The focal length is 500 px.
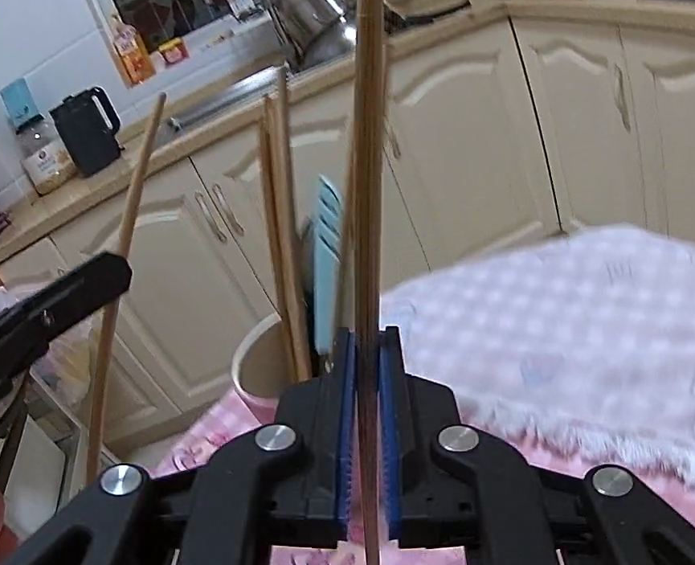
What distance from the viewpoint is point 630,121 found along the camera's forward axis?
2.783 feet

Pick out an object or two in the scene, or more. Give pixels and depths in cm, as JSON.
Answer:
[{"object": "crowded pink cup", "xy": [261, 366], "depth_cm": 29.1}]

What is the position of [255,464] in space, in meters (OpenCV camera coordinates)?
(-0.015, 0.029, 0.075)

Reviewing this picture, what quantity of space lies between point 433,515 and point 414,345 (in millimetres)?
318

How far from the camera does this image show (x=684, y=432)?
0.740ft

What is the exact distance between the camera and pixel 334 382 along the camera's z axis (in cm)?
10.0

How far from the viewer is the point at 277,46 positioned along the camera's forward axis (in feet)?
4.919

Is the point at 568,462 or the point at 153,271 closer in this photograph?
the point at 568,462

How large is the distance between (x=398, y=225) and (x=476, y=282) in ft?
2.885

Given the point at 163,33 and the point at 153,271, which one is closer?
the point at 153,271

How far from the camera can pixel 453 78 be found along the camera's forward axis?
43.94 inches

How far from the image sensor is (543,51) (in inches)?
39.80

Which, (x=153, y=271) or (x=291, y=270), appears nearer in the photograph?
(x=291, y=270)

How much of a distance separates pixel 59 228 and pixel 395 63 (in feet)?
3.010

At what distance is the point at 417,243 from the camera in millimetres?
1324

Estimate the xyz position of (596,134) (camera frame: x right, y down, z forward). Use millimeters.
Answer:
(569, -325, 994)

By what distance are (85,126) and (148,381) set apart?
2.432 feet

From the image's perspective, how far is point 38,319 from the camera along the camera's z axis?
0.148 meters
